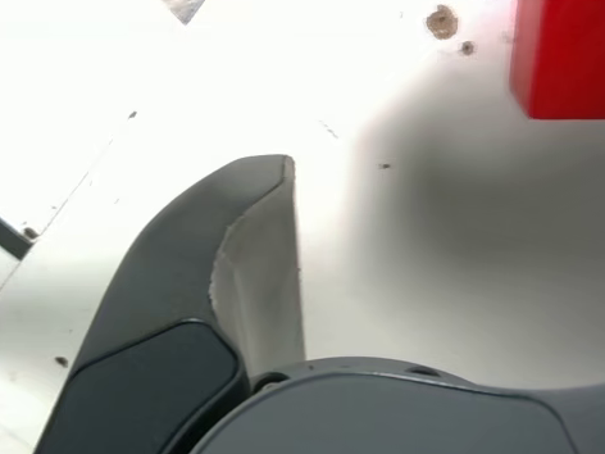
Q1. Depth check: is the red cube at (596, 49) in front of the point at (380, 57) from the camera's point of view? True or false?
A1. True

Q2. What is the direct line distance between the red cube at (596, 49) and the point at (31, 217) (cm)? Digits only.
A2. 28.5

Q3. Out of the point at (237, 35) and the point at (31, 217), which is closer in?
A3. point at (237, 35)

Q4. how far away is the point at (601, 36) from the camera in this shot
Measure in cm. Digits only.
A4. 15.0

